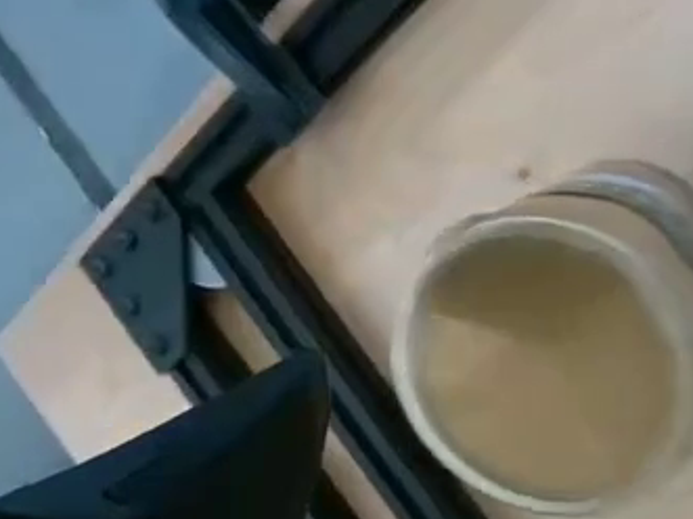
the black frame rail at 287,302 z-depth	266 millimeters
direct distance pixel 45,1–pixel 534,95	1476 millimeters
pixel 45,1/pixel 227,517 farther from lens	pixel 45,1
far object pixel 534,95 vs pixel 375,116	pixel 375,116
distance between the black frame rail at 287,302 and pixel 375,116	78 millimeters
